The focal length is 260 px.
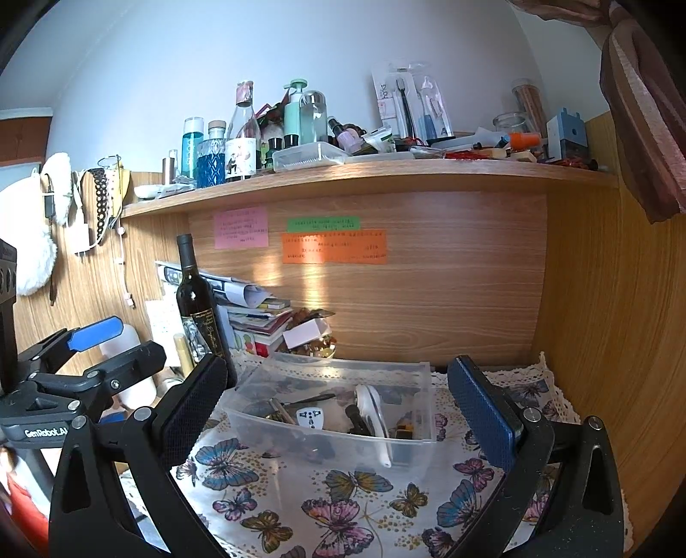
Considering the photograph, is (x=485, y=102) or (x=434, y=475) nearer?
(x=434, y=475)

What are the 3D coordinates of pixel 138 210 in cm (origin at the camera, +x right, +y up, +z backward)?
(-33.3, 12.3, -33.9)

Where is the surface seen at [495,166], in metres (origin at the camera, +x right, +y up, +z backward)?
(0.152, 0.112, -0.202)

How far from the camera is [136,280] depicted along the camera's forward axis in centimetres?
42.4

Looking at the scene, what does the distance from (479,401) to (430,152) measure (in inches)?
9.39

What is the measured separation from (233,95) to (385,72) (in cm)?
36.0

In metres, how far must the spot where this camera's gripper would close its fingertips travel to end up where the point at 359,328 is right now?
0.397

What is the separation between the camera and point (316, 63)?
41.1cm

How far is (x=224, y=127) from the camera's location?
1.075 ft

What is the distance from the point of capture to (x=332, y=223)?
48.1cm

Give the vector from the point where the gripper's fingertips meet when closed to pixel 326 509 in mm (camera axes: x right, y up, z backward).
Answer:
(-12, -207, -81)

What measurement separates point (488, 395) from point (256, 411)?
0.384 meters

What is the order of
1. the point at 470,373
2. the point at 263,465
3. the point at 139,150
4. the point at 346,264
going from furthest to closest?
the point at 139,150 → the point at 346,264 → the point at 263,465 → the point at 470,373

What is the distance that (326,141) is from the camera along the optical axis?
352mm

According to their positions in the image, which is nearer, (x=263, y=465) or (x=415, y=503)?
(x=415, y=503)

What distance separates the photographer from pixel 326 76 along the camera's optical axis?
0.417 meters

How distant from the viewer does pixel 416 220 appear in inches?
17.32

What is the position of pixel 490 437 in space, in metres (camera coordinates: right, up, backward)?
(0.050, -0.050, -0.065)

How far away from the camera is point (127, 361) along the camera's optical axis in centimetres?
10.2

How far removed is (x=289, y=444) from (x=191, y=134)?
541 mm

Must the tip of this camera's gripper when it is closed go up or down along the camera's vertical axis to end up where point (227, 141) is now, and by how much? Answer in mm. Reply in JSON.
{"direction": "up", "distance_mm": 236}

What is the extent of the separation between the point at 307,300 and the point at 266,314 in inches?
4.16

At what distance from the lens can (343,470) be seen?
0.263 meters

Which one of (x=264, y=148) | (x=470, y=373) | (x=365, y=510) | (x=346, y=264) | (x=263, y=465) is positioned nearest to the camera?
(x=470, y=373)

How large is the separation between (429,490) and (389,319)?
1.071 feet

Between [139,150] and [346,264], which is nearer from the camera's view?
[346,264]

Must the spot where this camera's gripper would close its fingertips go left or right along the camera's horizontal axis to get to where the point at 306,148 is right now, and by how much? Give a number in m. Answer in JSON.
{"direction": "left", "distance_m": 0.031}
